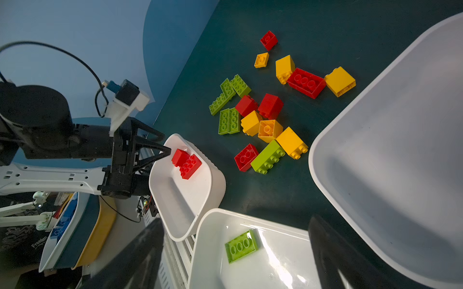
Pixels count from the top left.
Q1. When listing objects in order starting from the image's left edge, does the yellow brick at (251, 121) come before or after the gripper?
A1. after

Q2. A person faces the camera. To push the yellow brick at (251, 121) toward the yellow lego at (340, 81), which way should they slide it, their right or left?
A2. left

